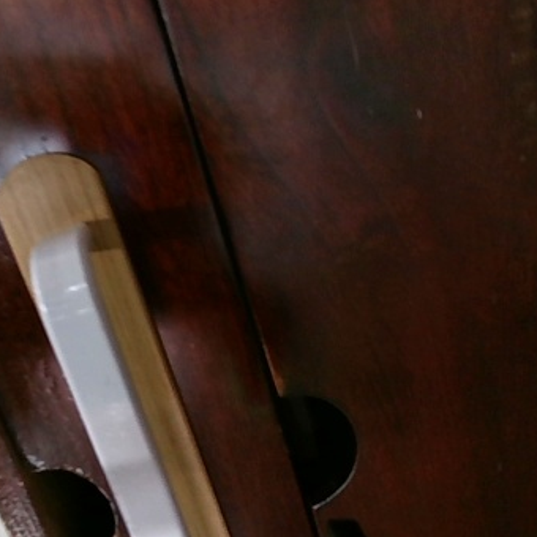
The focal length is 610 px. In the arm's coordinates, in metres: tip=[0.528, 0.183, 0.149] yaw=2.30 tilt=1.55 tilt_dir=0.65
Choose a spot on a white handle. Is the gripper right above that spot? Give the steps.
White handle: at (119, 454)
Spot straight below the gripper: (141, 502)
Gap right in the image ≈ -0.017 m
Gap up in the image ≈ 0.008 m
Image right, in the arm's axes = (cos(yaw), sin(yaw)) = (cos(2.30), sin(2.30)) = (-0.666, 0.746)
Image up, in the arm's axes = (-sin(yaw), cos(yaw)) = (-0.746, -0.666)
Move = gap right × image right + gap up × image up = -0.017 × (-0.666, 0.746) + 0.008 × (-0.746, -0.666) = (0.005, -0.018) m
Goal = tip + move = (0.528, 0.183) + (0.005, -0.018) = (0.533, 0.165) m
Distance to move = √(0.005² + (-0.018)²) = 0.019 m
Lined up (within 0.02 m)? 0.019 < 0.02, so yes
